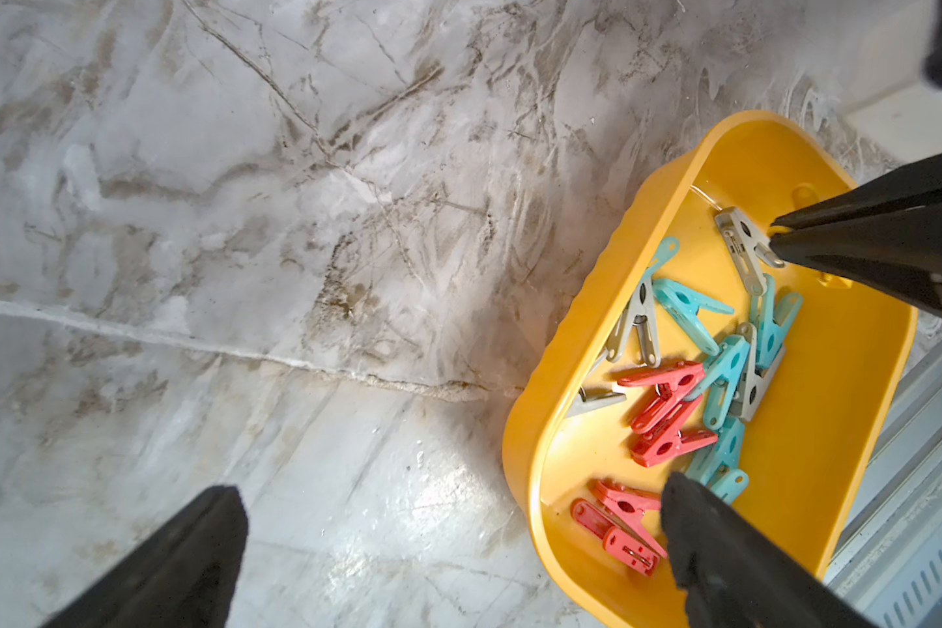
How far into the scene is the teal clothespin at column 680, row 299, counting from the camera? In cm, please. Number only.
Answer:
27
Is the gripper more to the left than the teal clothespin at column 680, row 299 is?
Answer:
Yes
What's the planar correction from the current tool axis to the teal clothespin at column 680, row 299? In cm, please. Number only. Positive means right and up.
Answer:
(14, -6)
